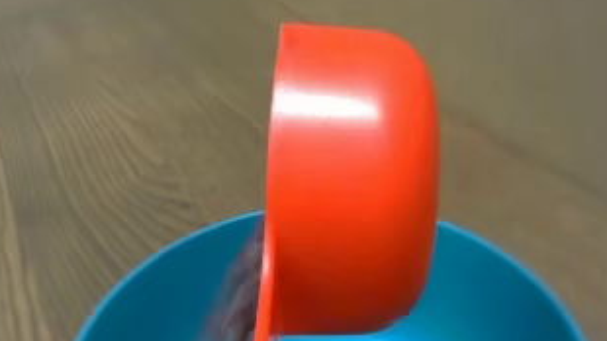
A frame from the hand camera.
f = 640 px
Prompt: depth from camera for the spot at (157, 326)
Answer in millimeters.
Response: 245 millimetres.

Prompt: Camera distance of the spot at (224, 193) (millimeters)?
Response: 474 millimetres.

Prompt: distance from camera to the spot at (578, 98) (millimeters)?
Response: 450 millimetres.

Prompt: Estimate the camera's range to the spot at (547, 126). Answer in millimeters.
Response: 483 millimetres.

Prompt: distance between the spot at (157, 326) and the spot at (177, 30) (millimeters)?
Response: 605 millimetres.

Prompt: Is the gap between the camera and the spot at (24, 149) smaller than 330 millimetres? Return a boolean.
Response: False

